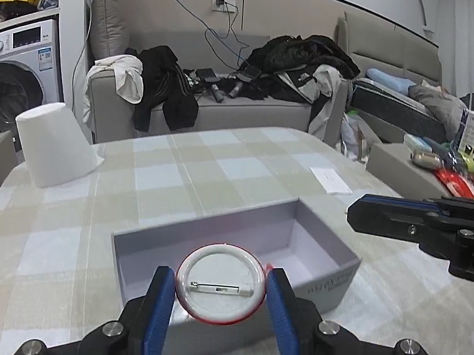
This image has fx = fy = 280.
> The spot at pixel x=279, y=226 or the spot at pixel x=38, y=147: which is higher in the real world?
the spot at pixel x=38, y=147
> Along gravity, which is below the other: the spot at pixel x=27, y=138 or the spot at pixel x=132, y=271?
the spot at pixel x=132, y=271
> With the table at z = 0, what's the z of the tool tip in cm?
about 10.3cm
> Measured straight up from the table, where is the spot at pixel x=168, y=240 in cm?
about 4.5cm
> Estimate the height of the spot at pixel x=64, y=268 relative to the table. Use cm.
about 0.0cm
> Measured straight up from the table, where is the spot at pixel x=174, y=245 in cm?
about 3.8cm
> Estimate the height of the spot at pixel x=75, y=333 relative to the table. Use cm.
about 0.0cm
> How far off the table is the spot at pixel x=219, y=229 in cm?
about 4.7cm
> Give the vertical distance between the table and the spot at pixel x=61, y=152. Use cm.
about 5.0cm
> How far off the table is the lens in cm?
about 20.5cm
